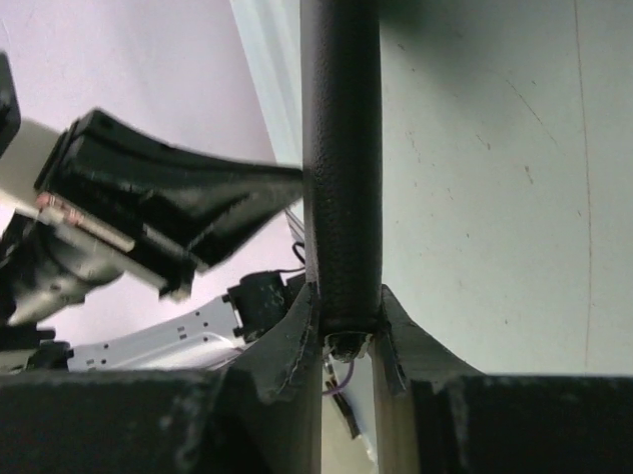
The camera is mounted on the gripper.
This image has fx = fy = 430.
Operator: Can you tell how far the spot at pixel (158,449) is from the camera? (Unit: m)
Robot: approximately 0.03 m
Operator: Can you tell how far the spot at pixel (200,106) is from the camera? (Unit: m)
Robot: approximately 0.79 m
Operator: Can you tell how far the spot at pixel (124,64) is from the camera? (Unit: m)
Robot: approximately 0.74 m
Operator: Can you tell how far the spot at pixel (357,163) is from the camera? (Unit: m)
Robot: approximately 0.11 m
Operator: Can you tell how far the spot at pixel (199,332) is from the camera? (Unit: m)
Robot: approximately 0.55 m
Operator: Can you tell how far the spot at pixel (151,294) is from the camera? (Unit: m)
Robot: approximately 0.86 m
